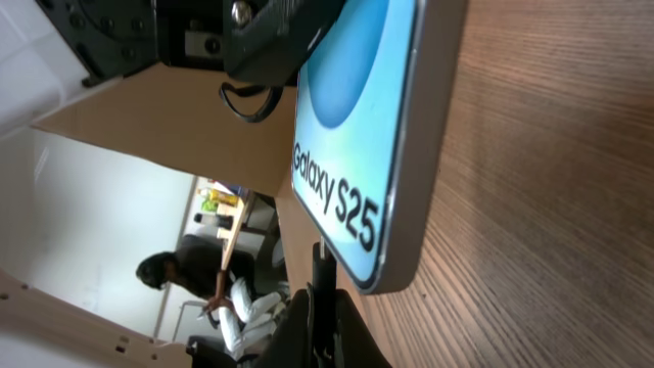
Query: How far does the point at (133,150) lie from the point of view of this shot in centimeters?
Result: Around 76.5 cm.
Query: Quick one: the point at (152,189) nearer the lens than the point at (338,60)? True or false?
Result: False.
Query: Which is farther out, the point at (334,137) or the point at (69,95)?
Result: The point at (69,95).
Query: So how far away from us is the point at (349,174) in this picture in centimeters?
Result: Around 6.1 cm.
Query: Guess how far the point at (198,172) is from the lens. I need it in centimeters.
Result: Around 80.1 cm.
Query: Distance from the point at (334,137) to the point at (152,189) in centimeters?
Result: Around 323.4 cm.
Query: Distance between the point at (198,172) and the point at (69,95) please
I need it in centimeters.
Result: Around 64.9 cm.
